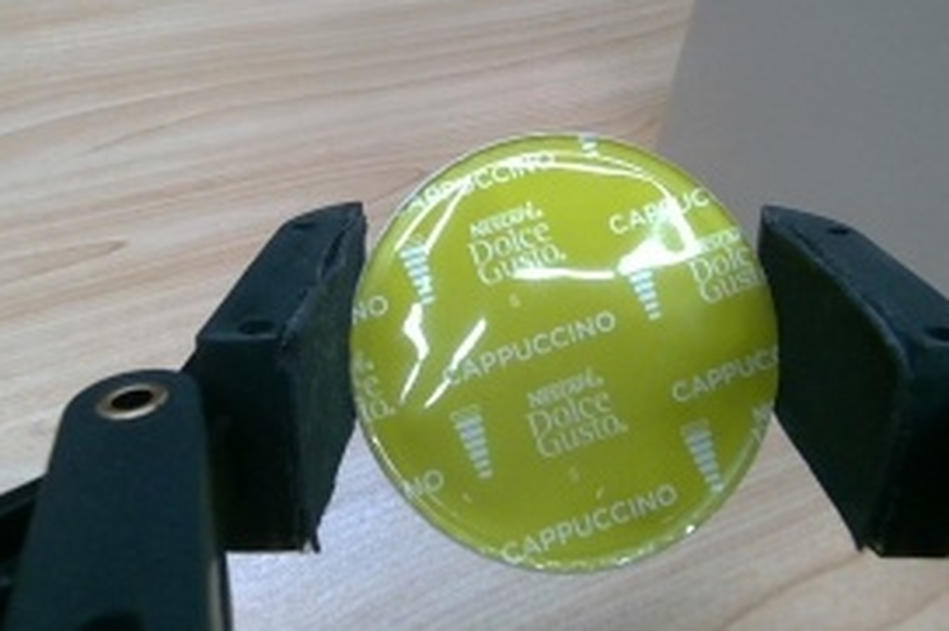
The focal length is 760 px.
How wide is the yellow-green Dolce Gusto cappuccino capsule, so I know how far to open the claw, in m?
Answer:
Side to side, the width of the yellow-green Dolce Gusto cappuccino capsule is about 0.05 metres.
What's the distance to the yellow-green Dolce Gusto cappuccino capsule from the camera position, in m?
Answer:
The distance from the camera to the yellow-green Dolce Gusto cappuccino capsule comes out to 0.08 metres.
